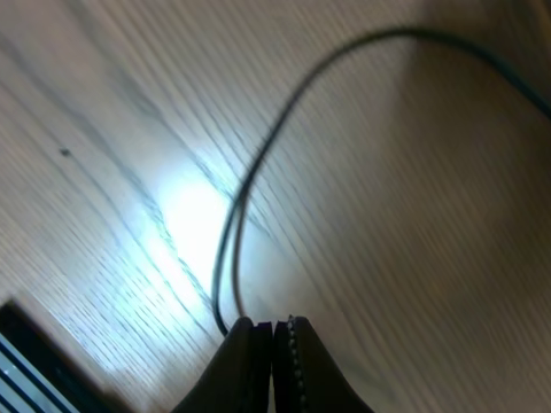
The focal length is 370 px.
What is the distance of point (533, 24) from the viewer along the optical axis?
19.2cm

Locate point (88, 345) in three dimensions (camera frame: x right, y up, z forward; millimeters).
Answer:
(-148, -110, 291)

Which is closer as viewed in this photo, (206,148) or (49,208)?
(206,148)

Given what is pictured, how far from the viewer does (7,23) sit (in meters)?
0.223

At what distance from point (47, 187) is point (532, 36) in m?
0.306

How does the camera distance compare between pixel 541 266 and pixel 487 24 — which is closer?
pixel 487 24

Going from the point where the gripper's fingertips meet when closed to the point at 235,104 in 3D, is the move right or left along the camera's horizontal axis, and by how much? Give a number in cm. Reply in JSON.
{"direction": "left", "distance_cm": 2.2}

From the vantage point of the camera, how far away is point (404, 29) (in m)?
0.200

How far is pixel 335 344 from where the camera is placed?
26.4 cm

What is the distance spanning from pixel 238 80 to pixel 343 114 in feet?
0.212

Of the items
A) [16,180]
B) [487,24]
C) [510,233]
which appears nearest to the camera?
[487,24]

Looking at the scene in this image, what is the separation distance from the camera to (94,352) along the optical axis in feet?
0.960

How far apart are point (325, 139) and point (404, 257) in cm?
9.1

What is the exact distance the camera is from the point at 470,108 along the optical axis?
208 mm

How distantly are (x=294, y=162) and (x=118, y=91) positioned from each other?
11.6cm

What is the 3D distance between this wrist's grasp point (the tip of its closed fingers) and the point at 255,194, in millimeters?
148

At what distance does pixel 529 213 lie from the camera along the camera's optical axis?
221 millimetres

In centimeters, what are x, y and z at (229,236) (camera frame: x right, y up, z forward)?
(-3.1, -2.0, 24.8)

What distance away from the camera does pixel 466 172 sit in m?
0.218

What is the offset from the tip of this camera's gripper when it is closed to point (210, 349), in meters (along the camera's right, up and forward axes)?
(-0.047, -0.073, 0.183)

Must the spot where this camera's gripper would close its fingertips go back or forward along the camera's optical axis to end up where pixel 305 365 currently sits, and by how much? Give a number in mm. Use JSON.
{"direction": "back", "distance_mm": 27}

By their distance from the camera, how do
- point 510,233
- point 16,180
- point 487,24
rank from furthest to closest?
1. point 16,180
2. point 510,233
3. point 487,24

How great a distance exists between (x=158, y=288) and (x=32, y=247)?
0.098 meters

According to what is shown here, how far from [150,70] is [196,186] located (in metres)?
0.075

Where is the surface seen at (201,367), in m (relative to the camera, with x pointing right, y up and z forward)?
(-0.057, -0.124, 0.284)

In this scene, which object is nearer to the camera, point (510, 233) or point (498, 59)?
point (498, 59)

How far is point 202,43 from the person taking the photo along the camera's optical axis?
21.4 centimetres
